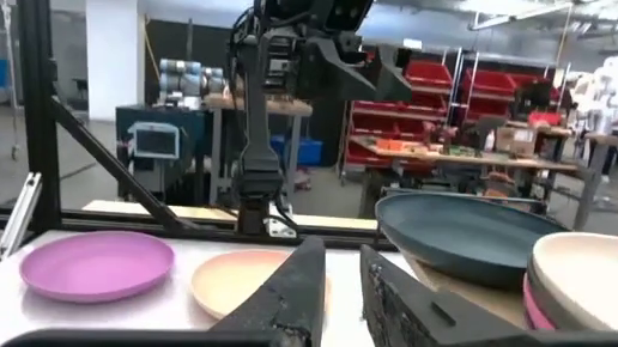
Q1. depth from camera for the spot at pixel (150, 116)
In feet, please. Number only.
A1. 8.0

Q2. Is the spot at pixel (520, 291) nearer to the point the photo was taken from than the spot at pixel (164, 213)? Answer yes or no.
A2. Yes

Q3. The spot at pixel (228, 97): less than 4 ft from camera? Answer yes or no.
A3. No

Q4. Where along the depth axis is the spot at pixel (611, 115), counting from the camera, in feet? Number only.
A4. 9.9

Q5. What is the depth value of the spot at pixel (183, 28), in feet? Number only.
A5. 11.9

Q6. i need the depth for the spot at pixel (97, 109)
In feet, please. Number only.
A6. 15.5

